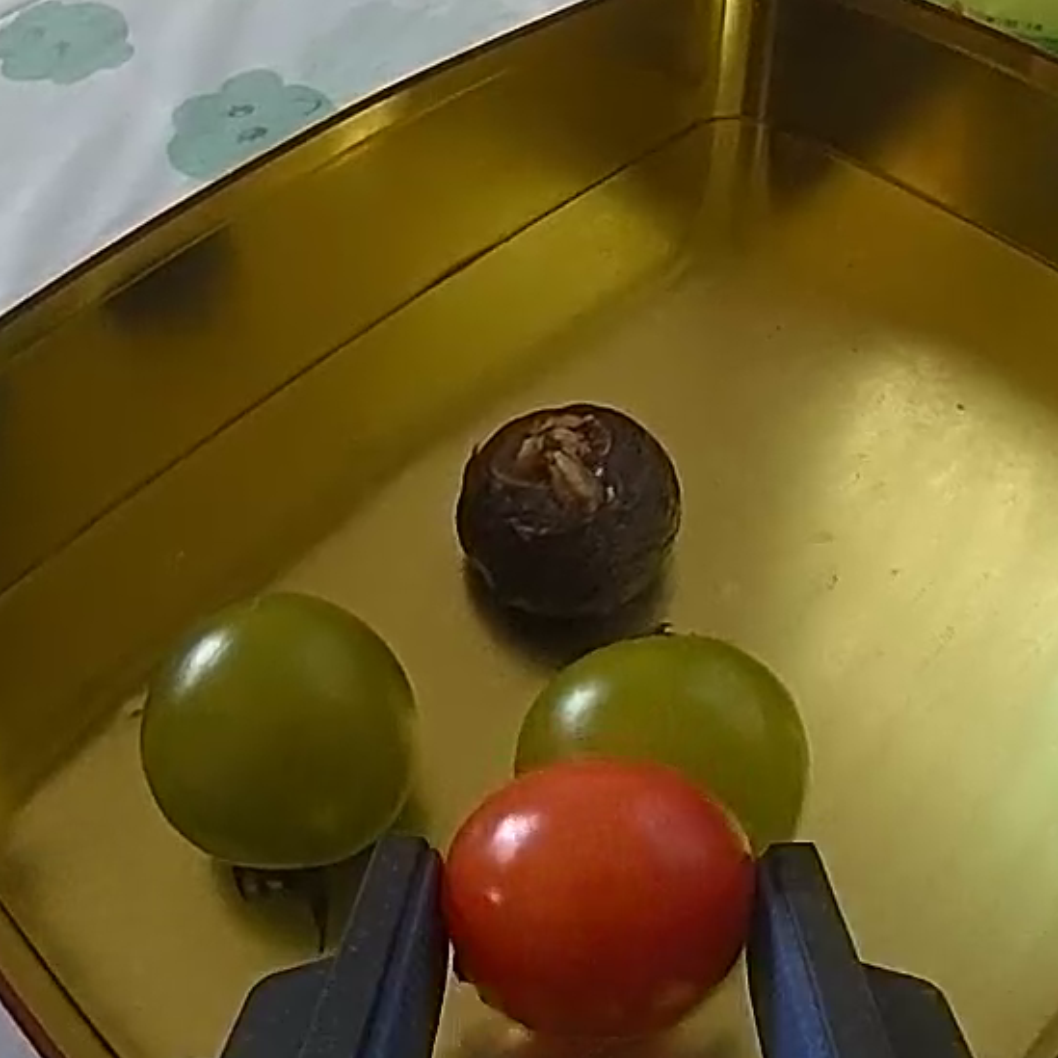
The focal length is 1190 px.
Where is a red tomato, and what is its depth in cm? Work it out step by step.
Position in the image: (600, 891)
Endpoints: (444, 897), (752, 897)
Apparent size = 752 - 444 = 308 px
True size ~ 2.9 cm
Depth = focal length * true size / apparent size = 1190 * 2.9 / 308 = 11.2 cm
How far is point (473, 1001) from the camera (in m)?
0.151
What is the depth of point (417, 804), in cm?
16.9
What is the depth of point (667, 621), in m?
0.188
